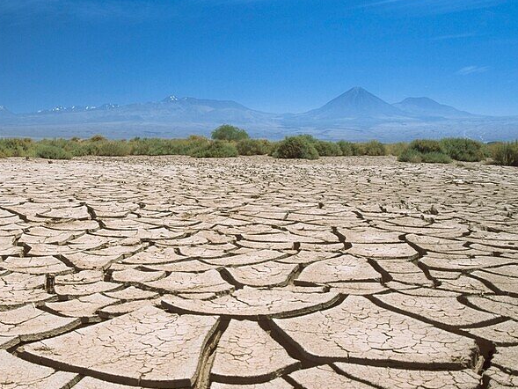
the curled mud flake at (375, 337) camera range	110.9cm
